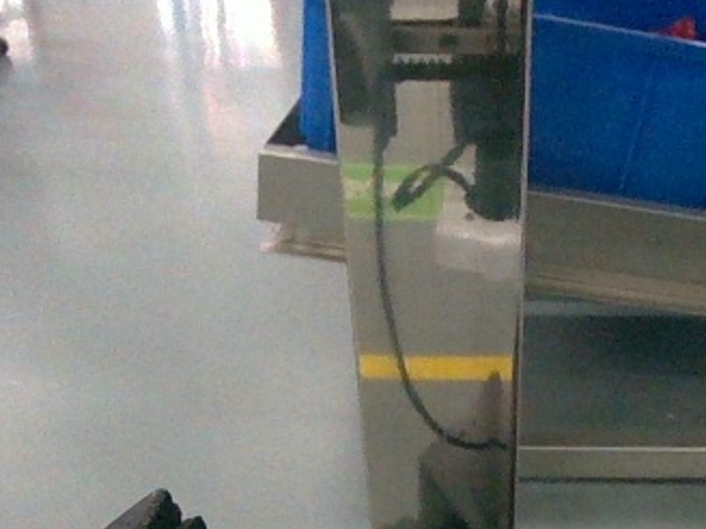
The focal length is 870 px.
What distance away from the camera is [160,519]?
0.312 feet

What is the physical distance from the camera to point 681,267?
0.826 m

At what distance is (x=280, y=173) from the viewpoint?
33.10 inches

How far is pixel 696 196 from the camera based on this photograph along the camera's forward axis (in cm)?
84.3
